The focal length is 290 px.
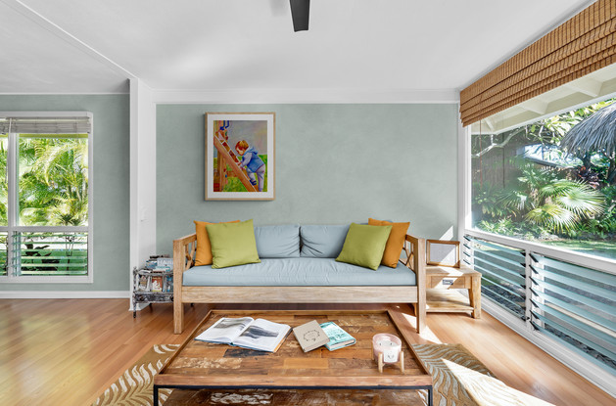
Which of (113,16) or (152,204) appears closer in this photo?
(113,16)

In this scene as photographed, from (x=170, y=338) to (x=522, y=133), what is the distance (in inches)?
142

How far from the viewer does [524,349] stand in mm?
2273

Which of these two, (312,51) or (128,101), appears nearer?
(312,51)

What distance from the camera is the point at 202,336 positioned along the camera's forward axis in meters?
1.67

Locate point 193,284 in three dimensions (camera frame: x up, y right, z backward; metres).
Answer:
(-0.72, -1.02, -2.59)

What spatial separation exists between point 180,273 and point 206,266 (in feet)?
0.87

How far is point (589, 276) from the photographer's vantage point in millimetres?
1966

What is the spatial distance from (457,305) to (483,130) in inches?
74.6

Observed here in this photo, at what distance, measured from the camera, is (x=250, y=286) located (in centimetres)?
260

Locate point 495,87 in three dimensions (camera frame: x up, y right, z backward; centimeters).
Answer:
(111, 180, -280)

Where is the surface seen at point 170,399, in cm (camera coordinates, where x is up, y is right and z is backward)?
(-107, -74, -157)

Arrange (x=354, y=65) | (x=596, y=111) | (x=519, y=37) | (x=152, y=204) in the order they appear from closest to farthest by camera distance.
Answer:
(x=596, y=111), (x=519, y=37), (x=354, y=65), (x=152, y=204)

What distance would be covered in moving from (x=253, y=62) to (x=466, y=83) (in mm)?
2377

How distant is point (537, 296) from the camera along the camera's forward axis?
241cm

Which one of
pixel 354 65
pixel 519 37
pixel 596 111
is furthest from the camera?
pixel 354 65

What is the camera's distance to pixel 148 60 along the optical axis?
9.00 feet

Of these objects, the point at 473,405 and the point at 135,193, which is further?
the point at 135,193

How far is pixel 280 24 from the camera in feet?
7.20

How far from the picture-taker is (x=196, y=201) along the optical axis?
11.6ft

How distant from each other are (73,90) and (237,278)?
3041 millimetres

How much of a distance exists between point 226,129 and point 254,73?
0.74m

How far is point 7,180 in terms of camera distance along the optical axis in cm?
348
